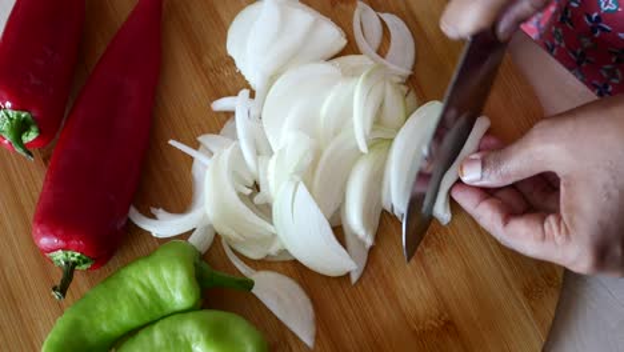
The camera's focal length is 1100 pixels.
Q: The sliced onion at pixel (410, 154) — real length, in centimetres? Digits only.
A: 7.4
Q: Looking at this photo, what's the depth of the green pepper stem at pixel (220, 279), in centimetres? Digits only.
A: 67.0
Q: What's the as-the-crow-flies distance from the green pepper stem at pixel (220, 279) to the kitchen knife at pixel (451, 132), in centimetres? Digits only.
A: 16.5
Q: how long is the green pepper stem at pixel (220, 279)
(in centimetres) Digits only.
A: 3.5
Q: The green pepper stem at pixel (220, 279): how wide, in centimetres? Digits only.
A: 0.8
